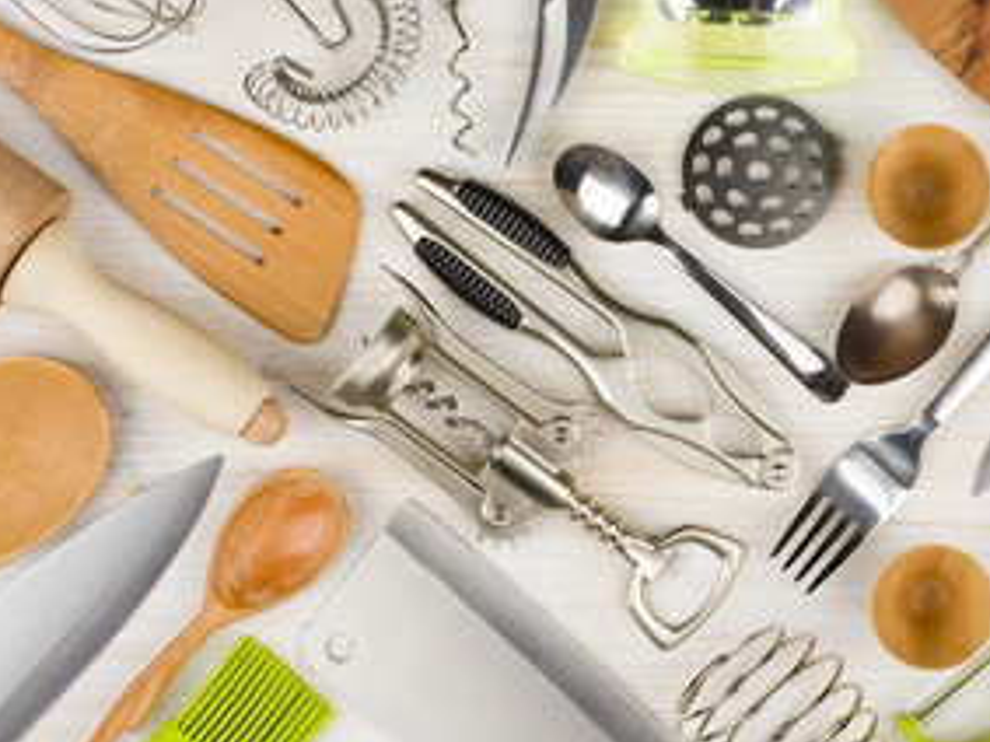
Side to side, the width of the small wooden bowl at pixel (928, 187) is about 0.047 metres.
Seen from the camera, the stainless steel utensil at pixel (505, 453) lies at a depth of 0.720 metres.
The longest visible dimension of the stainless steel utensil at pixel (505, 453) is 0.163 metres.
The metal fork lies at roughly 0.727 metres from the camera.
